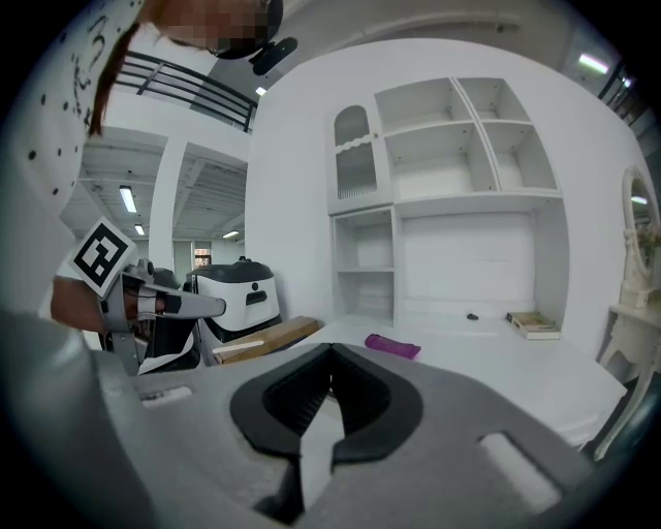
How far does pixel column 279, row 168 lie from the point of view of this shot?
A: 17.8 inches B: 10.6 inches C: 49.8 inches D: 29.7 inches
C
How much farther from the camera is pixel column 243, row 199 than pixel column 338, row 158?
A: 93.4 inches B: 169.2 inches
A
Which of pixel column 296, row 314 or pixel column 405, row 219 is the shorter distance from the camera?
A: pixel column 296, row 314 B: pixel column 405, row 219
B
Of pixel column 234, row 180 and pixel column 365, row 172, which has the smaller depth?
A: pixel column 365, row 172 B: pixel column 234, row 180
A
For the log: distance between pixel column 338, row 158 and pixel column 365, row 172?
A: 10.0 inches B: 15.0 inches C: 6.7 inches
C
